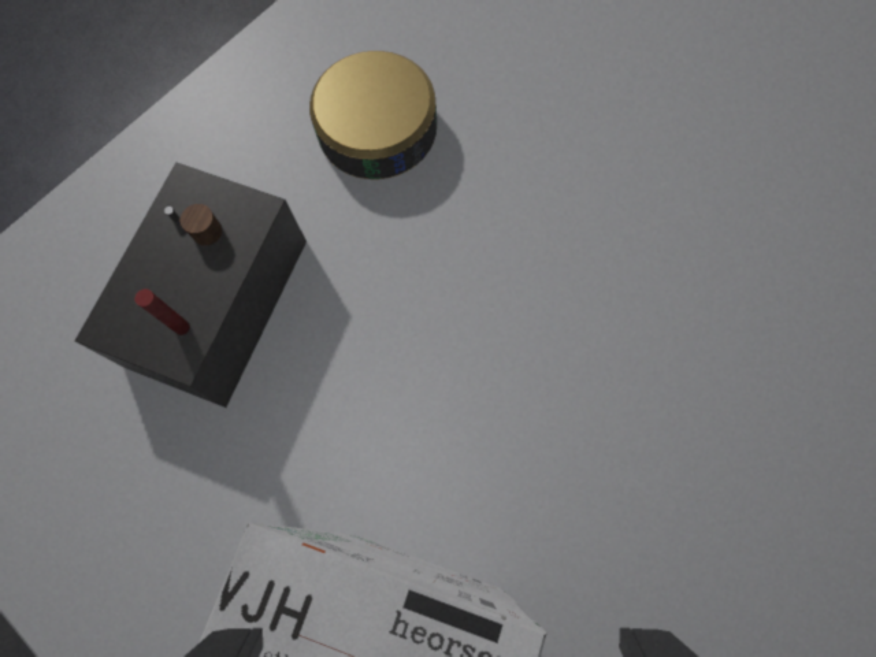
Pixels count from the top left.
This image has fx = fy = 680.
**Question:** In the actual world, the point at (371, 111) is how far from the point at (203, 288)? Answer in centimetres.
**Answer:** around 16.2 cm

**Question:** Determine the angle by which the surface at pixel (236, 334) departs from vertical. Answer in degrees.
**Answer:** around 0°

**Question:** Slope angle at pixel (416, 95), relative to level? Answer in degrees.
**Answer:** around 0°

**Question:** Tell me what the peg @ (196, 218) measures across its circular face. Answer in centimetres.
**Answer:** around 1.8 cm

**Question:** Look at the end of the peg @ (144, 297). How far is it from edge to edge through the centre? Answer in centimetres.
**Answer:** around 0.9 cm

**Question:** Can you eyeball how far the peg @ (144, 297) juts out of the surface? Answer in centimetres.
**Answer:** around 4.8 cm

